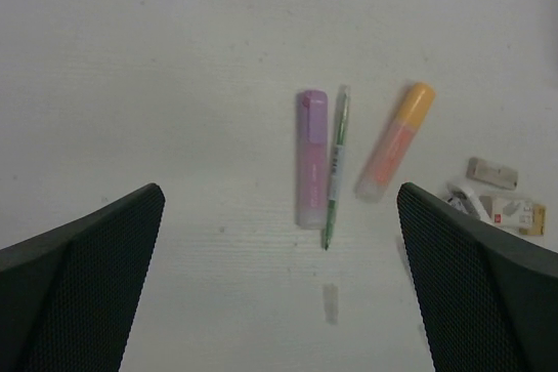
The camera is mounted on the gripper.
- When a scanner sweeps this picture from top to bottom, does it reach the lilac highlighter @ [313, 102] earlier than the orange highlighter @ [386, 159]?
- Yes.
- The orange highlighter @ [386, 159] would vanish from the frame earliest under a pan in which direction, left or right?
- Left.
